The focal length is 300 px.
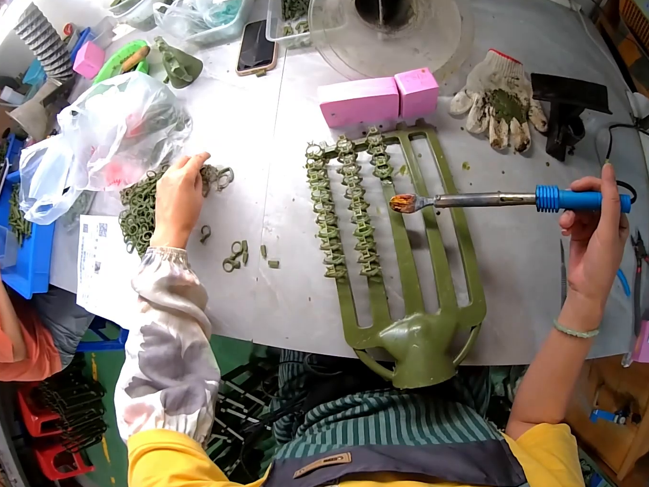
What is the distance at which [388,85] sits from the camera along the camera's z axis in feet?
1.122

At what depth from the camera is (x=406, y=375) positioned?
30.0 cm

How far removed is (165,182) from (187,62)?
293mm

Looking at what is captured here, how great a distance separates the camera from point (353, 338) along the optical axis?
13.50 inches

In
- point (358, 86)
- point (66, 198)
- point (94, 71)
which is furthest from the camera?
point (94, 71)

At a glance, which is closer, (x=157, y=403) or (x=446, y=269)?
(x=157, y=403)

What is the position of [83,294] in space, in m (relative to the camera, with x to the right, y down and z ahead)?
(-0.537, 0.114, 0.488)

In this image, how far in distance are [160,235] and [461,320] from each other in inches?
15.54

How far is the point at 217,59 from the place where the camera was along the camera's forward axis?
1.606ft

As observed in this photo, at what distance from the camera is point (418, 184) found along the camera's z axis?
378 mm

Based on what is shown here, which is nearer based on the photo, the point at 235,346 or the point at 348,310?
the point at 348,310

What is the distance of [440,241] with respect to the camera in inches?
13.68

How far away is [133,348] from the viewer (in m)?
0.280

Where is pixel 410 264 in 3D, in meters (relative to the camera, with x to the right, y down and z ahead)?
(0.105, 0.026, 0.348)

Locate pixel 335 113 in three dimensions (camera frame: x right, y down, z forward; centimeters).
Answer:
(1.8, -18.2, 38.5)

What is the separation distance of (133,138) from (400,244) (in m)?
0.488

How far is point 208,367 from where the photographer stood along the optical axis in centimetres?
32.8

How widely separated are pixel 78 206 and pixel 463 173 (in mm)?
762

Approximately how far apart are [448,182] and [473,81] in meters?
0.194

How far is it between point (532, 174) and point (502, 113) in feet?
0.337

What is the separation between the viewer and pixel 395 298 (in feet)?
1.232

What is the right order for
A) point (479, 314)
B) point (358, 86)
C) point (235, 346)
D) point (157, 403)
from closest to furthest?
point (157, 403) < point (479, 314) < point (358, 86) < point (235, 346)

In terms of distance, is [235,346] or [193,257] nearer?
[193,257]
